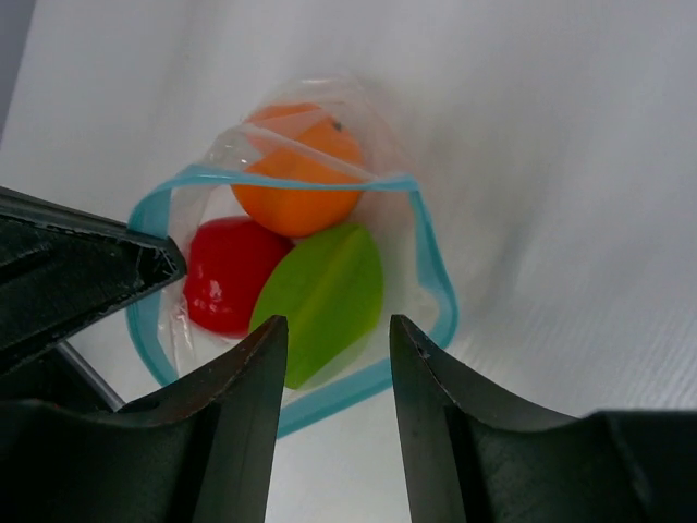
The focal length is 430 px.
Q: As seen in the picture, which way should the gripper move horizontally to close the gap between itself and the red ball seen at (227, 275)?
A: left
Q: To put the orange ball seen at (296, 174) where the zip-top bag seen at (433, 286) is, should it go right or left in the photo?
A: right
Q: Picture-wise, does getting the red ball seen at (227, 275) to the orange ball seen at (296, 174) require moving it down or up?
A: up
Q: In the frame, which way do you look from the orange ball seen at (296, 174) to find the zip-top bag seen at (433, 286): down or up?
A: down
